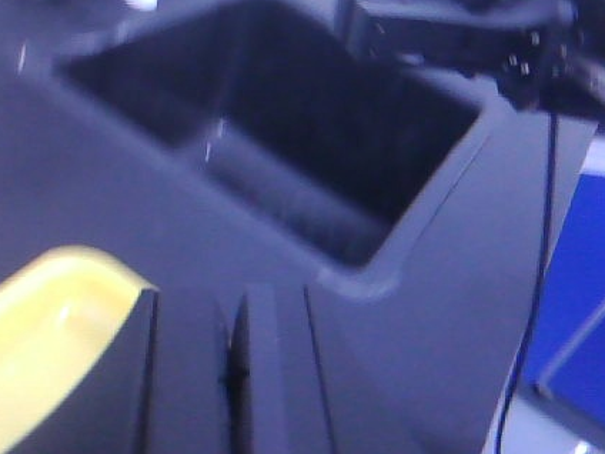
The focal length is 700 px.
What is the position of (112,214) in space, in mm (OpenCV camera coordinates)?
(-159, -9, 582)

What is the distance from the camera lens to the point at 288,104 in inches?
44.38

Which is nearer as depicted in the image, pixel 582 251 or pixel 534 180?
pixel 534 180

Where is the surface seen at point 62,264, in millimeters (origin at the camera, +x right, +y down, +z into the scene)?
(-166, 27, 479)

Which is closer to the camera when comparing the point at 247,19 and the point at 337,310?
the point at 337,310

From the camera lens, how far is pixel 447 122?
40.39 inches

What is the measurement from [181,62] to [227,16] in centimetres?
11.1

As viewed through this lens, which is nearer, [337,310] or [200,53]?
[337,310]

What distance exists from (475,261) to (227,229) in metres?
0.25

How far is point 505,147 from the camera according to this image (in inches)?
36.41

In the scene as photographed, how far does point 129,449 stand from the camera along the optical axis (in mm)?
80

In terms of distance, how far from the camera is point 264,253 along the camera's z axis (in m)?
0.61

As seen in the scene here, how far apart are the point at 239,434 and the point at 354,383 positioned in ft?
0.06

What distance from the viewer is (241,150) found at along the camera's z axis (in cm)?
116.9

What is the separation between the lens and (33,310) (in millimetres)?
467

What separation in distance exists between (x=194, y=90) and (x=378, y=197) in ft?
1.10

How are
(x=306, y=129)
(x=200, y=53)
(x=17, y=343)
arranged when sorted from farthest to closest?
(x=306, y=129) → (x=200, y=53) → (x=17, y=343)

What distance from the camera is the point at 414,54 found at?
289 mm

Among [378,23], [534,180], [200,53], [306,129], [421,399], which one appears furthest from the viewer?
[306,129]

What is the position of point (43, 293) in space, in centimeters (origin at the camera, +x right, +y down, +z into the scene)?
(-17.5, 4.6, 47.0)

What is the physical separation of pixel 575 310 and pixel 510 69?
1.32 meters

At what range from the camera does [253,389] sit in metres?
0.10

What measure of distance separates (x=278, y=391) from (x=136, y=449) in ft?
0.07
